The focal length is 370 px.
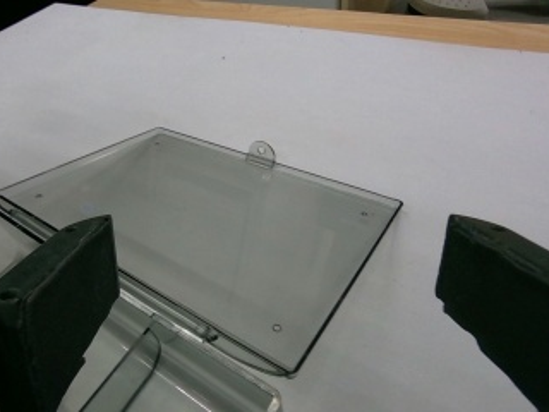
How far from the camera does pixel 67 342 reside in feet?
0.215

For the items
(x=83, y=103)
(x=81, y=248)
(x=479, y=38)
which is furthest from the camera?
(x=479, y=38)

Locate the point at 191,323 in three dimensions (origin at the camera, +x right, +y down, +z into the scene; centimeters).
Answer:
(-2.8, 3.9, 12.3)

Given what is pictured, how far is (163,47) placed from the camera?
15.05 inches

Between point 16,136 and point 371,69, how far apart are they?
0.301m

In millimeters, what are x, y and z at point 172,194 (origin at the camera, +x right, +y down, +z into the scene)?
(-64, -7, 230)

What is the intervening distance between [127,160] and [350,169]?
0.504 ft

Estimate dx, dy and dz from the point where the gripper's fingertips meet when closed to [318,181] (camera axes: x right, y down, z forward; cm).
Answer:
(2.6, -2.1, 11.1)

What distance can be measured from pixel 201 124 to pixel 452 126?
0.171 meters

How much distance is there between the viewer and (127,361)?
160 mm

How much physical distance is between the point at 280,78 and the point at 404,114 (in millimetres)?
106

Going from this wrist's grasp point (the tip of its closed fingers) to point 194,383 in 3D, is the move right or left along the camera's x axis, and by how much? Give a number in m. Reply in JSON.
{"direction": "left", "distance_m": 0.033}

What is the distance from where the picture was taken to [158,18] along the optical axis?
44.4cm

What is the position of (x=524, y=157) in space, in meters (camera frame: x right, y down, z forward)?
(0.140, -0.028, 0.220)

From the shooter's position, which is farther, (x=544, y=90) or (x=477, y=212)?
(x=544, y=90)

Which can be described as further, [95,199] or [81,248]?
[95,199]

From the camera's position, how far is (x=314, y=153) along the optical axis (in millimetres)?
242

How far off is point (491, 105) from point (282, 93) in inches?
5.64

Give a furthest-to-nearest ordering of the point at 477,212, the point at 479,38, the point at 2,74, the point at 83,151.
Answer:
1. the point at 2,74
2. the point at 479,38
3. the point at 83,151
4. the point at 477,212

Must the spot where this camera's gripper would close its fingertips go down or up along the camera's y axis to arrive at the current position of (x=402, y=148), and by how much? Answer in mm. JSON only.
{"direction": "up", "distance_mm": 42}

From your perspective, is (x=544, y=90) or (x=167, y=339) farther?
(x=544, y=90)

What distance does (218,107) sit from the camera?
29.2 centimetres

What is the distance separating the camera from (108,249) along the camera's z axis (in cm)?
8.1

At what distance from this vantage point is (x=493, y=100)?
25.9cm

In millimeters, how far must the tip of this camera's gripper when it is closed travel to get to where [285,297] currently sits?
72

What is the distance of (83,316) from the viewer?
0.231 feet

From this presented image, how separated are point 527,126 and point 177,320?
0.234m
